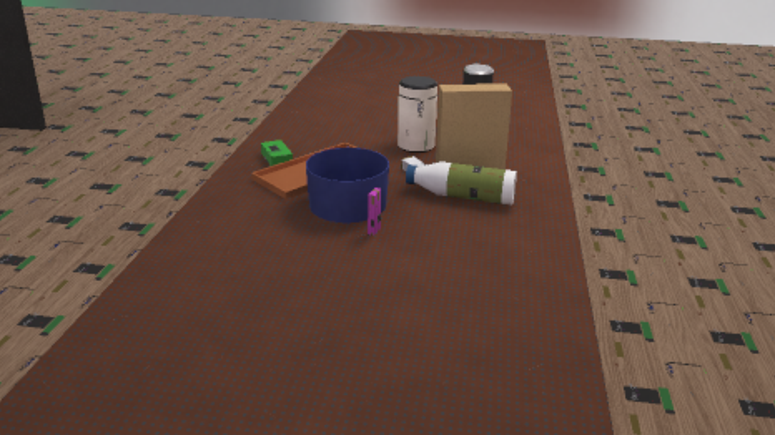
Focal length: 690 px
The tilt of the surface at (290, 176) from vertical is 90°.
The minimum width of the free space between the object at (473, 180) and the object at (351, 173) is 4 cm.
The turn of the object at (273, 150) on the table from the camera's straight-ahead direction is 25°.
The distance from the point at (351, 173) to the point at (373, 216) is 15 cm.
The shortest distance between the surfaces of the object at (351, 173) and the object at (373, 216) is 2 cm.
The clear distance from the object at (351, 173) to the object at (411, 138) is 16 cm.
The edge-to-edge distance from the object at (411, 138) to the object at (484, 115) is 7 cm.
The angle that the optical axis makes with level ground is 29°.
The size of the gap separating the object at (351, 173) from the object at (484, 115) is 10 cm.
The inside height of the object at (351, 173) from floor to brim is 6 cm.
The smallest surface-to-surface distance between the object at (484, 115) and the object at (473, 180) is 2 cm.
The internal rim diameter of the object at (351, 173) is 12 cm.
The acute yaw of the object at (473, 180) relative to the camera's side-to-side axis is 16°.
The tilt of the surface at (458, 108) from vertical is 0°.
